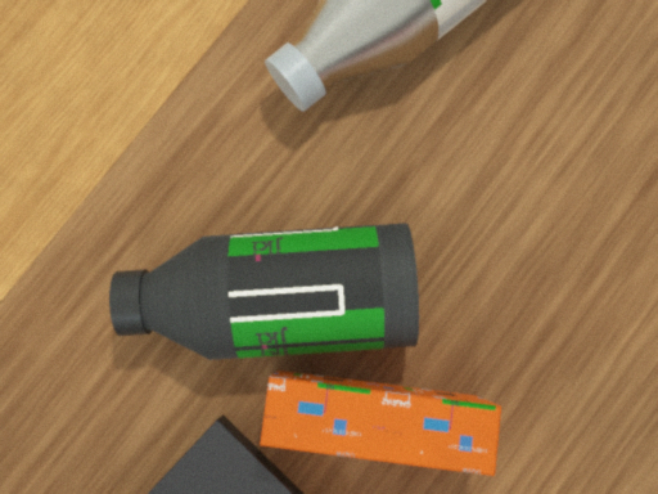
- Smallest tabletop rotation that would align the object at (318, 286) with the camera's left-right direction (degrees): 4 degrees
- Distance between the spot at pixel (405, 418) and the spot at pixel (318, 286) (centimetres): 6.6 cm
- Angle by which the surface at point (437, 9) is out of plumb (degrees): 38 degrees
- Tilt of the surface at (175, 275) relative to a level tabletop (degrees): 39 degrees
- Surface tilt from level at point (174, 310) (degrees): 34 degrees
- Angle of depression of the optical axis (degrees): 83 degrees
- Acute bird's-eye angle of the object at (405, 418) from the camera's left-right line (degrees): 7 degrees
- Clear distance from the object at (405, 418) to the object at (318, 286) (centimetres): 0.8 cm
